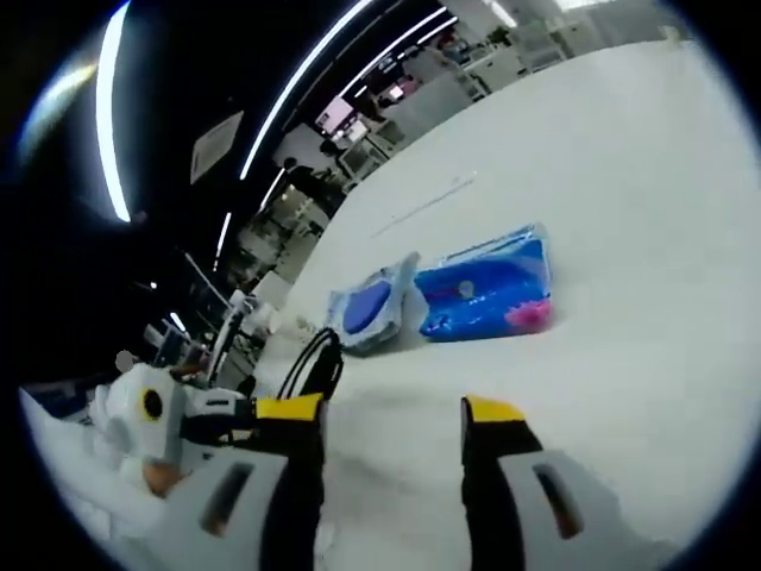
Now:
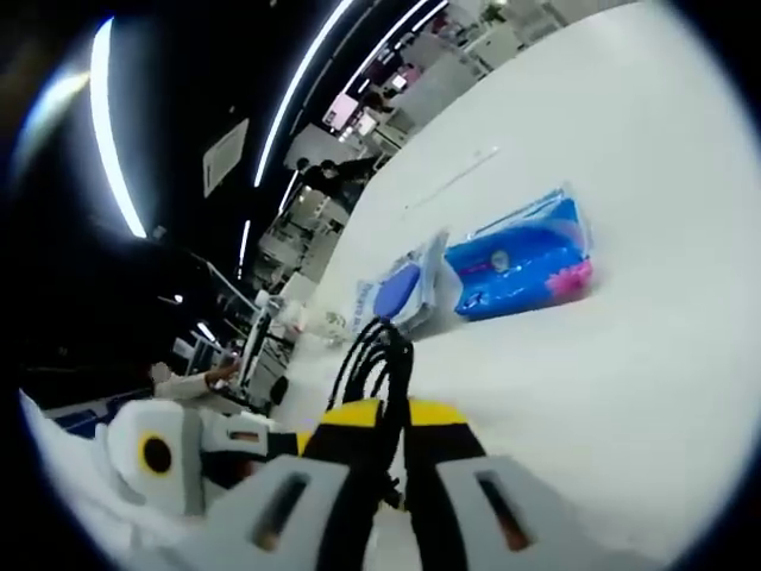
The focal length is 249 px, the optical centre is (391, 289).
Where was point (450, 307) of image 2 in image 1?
[415, 327]
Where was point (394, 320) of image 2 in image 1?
[360, 333]
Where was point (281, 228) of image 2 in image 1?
[260, 225]
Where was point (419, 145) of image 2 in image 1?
[403, 162]
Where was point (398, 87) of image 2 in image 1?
[394, 97]
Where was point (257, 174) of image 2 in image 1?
[244, 167]
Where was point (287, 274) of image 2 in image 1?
[262, 271]
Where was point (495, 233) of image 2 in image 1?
[464, 263]
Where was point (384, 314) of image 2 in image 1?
[353, 326]
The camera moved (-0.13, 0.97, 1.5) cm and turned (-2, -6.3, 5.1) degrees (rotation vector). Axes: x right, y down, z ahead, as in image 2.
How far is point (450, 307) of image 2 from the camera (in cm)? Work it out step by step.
Same point in image 1: (415, 327)
Lens distortion: small
Without the rotation = (415, 327) rotated by (2, 6.3, -5.1) degrees = (446, 315)
Parallax in y = 315 − 307 = 8 px, too small to triangulate
Depth by eye ≈ 25.9 cm
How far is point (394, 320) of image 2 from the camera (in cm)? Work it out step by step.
Same point in image 1: (360, 333)
Lens distortion: small
Without the rotation = (360, 333) rotated by (2, 6.3, -5.1) degrees = (391, 325)
Parallax in y = 325 − 320 = 5 px, too small to triangulate
Depth by eye ≈ 30.4 cm
